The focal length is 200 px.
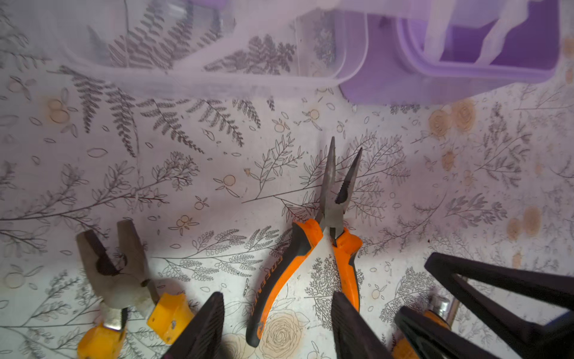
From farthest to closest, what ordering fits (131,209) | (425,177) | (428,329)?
(425,177), (131,209), (428,329)

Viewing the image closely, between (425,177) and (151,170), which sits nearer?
(151,170)

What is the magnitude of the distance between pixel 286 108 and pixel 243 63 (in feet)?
0.148

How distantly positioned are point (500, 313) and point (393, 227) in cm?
8.6

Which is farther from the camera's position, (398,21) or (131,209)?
(131,209)

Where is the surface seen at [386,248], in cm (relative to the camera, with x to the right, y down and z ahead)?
(10.6, 5.5, 19.7)

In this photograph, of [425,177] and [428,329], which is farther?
[425,177]

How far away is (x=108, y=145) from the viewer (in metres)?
0.130

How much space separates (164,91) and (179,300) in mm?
132

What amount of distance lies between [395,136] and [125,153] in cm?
22.8

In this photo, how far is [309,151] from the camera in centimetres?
17.1

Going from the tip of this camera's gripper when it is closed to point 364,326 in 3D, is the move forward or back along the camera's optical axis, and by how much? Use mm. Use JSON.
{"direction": "back", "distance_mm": 23}

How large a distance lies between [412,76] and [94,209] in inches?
8.54

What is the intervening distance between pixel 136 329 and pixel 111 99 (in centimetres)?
14.5

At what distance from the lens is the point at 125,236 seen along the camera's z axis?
120mm

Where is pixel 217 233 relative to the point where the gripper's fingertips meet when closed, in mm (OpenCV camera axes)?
(-45, -19, 57)

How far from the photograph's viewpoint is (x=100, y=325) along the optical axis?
4.68 inches

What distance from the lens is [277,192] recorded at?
0.537 ft

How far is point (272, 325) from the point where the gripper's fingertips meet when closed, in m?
0.089

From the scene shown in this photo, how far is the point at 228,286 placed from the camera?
0.154m

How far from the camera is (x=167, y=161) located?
140mm

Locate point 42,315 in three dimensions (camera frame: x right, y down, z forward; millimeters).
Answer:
(-146, 73, 123)

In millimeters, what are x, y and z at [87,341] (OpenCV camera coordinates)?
(-110, 82, 115)

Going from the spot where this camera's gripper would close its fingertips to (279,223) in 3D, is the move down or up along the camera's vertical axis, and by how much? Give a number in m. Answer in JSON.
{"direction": "up", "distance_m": 0.024}

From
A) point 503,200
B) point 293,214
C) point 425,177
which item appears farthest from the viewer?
point 503,200

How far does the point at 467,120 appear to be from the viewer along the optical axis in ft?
0.747

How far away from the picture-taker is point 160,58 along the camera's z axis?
0.450ft
